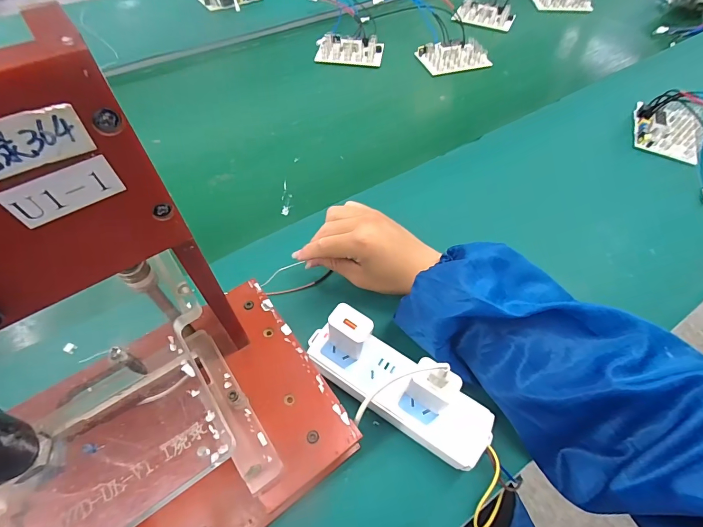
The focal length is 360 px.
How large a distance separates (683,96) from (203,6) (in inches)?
36.15

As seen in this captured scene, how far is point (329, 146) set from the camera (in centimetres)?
55.6

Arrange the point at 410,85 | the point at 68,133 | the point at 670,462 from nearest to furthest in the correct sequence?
the point at 68,133 < the point at 670,462 < the point at 410,85

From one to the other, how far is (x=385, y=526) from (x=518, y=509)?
0.866ft

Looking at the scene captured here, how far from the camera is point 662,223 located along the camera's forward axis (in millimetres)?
516

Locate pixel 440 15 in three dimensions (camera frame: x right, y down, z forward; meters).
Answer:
(0.179, -0.496, 0.714)

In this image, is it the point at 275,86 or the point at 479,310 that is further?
the point at 275,86

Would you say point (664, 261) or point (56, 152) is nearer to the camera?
point (56, 152)

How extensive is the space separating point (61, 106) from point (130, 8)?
3.171 feet

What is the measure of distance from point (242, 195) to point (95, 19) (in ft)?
2.157

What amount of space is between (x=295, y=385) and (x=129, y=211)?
167 mm

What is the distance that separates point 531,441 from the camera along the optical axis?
0.307 m

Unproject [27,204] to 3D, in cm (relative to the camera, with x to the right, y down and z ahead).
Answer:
(-9.8, -1.8, 10.8)

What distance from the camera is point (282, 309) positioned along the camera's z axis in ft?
1.241

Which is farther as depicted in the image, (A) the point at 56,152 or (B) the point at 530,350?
(B) the point at 530,350

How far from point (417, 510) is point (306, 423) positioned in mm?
143

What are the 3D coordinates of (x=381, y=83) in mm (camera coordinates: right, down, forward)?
(57, -344, 680)

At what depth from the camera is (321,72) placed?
27.12 inches

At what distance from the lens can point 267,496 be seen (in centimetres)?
21.7

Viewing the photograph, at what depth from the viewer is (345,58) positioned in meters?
0.691

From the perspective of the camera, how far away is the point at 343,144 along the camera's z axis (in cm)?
55.9

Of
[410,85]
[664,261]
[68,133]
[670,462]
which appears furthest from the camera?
[410,85]

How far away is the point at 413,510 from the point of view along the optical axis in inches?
11.74
